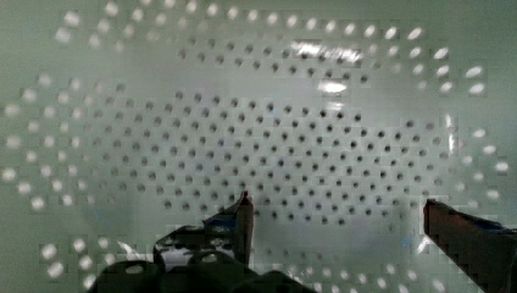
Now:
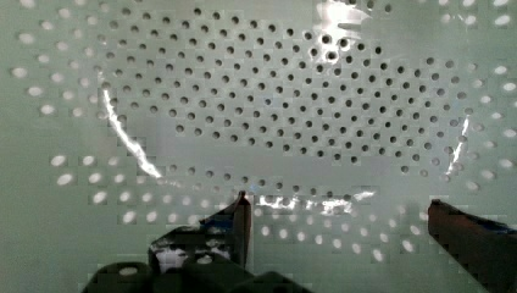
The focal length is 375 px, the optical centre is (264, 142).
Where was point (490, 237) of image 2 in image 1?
on the gripper
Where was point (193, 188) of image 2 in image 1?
out of view
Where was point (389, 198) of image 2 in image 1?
out of view
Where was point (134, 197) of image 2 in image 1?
out of view
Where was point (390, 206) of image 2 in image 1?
out of view
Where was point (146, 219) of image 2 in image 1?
out of view
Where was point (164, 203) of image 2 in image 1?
out of view
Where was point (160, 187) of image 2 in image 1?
out of view
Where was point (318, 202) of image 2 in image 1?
out of view
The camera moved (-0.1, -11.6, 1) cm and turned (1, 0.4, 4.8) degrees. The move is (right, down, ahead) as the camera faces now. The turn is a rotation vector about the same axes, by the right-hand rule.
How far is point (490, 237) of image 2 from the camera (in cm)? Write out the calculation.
Same point in image 1: it moves with the camera, so can't triangulate
Depth ≈ 12.7 cm
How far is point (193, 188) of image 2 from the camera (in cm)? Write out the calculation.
Same point in image 1: out of view, so can't triangulate
Depth ≈ 18.3 cm
